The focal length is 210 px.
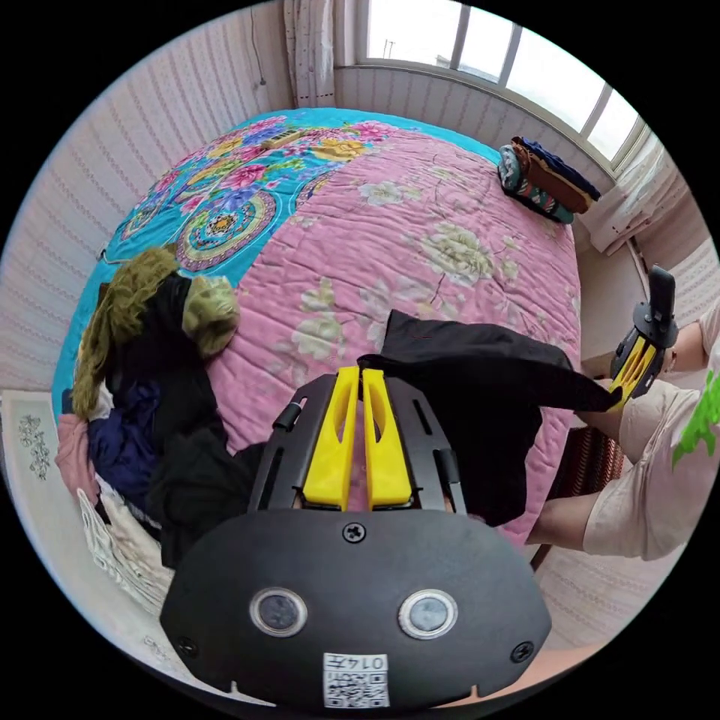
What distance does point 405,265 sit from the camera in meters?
0.430

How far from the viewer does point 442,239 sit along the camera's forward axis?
45.0cm

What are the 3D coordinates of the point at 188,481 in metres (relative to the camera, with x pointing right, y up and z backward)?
(-0.274, -0.180, -0.233)

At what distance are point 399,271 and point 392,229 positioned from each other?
0.127m

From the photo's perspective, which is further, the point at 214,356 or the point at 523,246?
the point at 523,246

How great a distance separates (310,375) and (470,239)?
20.43 inches

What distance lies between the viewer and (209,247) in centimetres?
42.5

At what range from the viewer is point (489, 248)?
0.449 meters

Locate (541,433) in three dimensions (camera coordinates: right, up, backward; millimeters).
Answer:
(401, -149, -355)

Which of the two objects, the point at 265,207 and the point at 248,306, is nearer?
the point at 248,306

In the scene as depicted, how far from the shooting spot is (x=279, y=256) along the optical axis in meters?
0.419

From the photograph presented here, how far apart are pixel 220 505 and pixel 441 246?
28.02 inches

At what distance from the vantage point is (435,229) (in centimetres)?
45.4

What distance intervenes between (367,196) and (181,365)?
1.981 feet

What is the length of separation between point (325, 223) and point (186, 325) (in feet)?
1.280

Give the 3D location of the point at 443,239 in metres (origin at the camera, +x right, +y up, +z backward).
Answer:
(0.205, 0.319, -0.450)

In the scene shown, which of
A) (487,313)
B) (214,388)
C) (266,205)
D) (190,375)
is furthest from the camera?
(266,205)

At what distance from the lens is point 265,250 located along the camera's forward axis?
42.2 cm

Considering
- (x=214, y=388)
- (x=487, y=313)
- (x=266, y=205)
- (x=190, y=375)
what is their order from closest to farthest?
(x=190, y=375) → (x=214, y=388) → (x=487, y=313) → (x=266, y=205)

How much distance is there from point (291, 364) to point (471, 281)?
43.6cm

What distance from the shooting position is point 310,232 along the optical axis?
436 millimetres

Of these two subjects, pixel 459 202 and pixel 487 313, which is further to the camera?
pixel 459 202

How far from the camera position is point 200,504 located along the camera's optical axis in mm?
241
